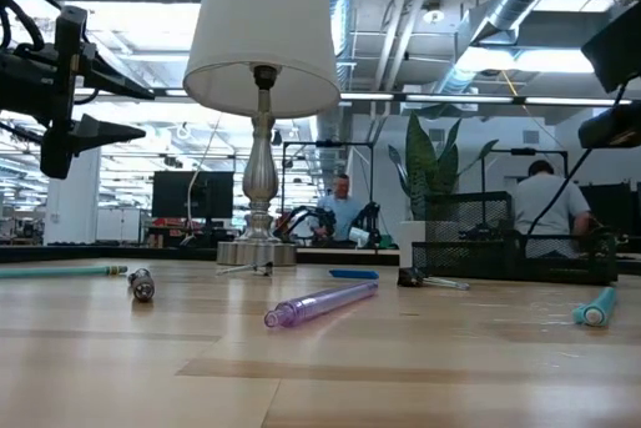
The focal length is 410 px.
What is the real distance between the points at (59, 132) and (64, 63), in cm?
7.6
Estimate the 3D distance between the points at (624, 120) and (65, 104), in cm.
52.6
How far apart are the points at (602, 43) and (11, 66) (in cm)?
49.4
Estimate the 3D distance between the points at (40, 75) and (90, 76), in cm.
4.8
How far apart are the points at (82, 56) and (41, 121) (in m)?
0.083
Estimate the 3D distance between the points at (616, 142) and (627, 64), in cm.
11.6
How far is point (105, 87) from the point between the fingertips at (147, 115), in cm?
6.2
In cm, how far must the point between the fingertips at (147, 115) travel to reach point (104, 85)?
6.5
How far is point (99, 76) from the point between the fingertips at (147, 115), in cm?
7.5
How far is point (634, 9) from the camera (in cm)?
20.4
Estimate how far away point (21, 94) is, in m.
0.403
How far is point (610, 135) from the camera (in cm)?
27.9
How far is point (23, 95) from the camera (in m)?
0.404
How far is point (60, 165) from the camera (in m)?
0.459
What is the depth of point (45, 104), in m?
0.416
